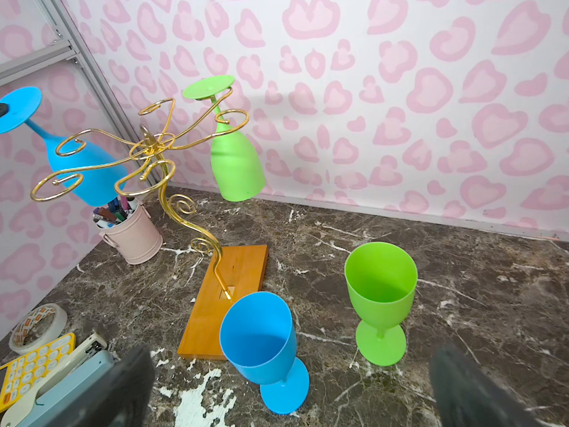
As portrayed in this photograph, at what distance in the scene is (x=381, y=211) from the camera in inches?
25.05

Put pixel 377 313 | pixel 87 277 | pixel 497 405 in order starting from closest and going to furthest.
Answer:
pixel 497 405 → pixel 377 313 → pixel 87 277

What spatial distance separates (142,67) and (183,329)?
1.845 ft

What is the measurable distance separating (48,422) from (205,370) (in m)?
0.248

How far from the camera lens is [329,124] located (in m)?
0.581

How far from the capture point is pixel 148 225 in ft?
2.210

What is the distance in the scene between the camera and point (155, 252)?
69.4cm

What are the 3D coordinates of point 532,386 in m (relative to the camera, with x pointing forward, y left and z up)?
(0.377, -0.320, -0.208)

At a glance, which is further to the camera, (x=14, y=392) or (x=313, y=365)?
(x=14, y=392)

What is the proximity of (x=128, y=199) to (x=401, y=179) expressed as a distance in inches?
23.28

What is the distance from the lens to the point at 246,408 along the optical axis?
1.422 feet

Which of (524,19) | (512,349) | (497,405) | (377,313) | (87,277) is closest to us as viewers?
(497,405)

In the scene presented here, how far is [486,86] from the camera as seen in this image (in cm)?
43.1

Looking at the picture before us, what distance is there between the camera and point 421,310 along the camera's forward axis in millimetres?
472

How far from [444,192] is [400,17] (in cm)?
31.9

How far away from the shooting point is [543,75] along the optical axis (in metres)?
0.394

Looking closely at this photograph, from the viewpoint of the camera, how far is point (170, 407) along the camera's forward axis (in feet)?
1.501

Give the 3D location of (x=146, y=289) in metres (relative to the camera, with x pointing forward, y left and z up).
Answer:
(0.625, 0.292, -0.150)

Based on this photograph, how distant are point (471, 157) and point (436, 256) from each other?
0.180 metres

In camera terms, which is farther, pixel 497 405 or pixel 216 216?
pixel 216 216

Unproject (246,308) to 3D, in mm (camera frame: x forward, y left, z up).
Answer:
(369, 47, -110)

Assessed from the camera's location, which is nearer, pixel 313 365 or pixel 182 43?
pixel 313 365

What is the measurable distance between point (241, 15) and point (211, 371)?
578 mm
